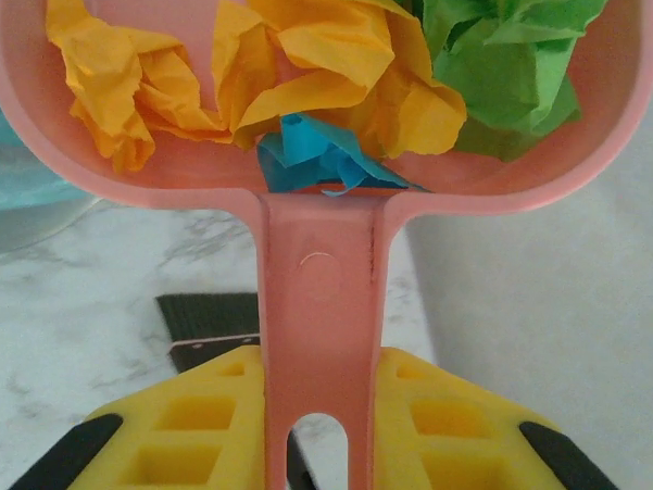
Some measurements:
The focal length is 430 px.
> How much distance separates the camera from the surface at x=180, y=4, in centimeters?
10.9
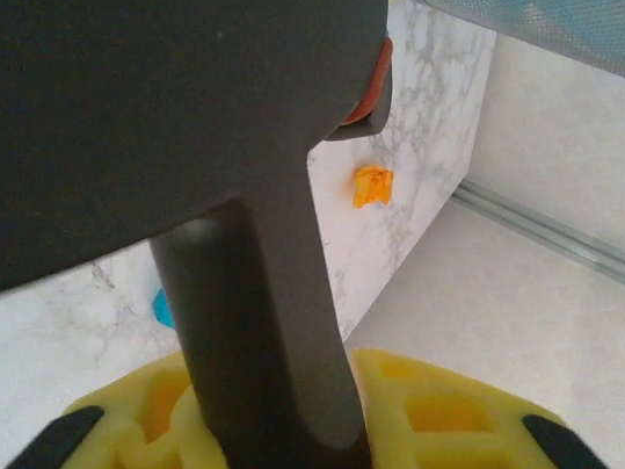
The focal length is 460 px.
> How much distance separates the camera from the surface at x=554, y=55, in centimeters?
53.3
